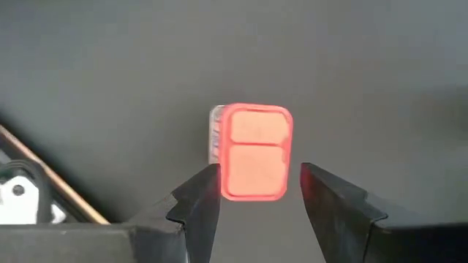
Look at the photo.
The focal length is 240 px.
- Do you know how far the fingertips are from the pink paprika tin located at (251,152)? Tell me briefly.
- The distance separating the pink paprika tin located at (251,152) from the fingertips is 0.050 meters.
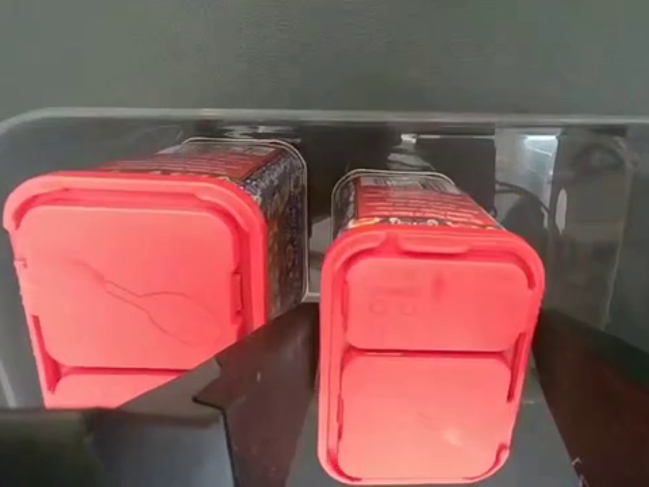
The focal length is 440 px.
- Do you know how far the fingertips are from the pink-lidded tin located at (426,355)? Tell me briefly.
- The distance separating the pink-lidded tin located at (426,355) from the fingertips is 0.017 meters.
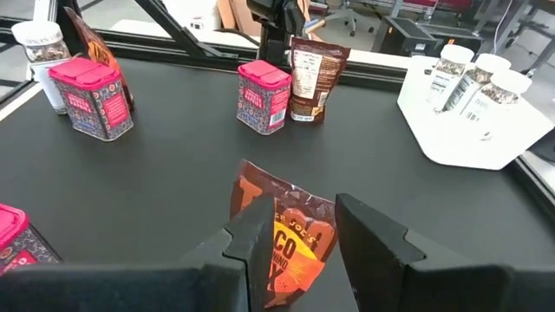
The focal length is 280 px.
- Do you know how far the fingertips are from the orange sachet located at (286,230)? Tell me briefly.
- The distance separating the orange sachet located at (286,230) from the fingertips is 0.086 meters.
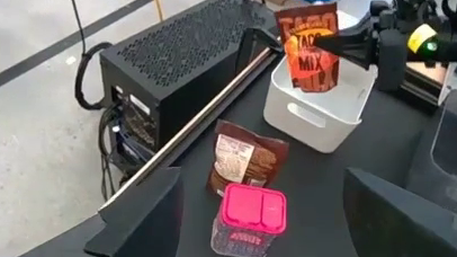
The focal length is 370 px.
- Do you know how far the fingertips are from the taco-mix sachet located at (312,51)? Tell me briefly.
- The distance separating the taco-mix sachet located at (312,51) from the fingertips is 0.410 meters.
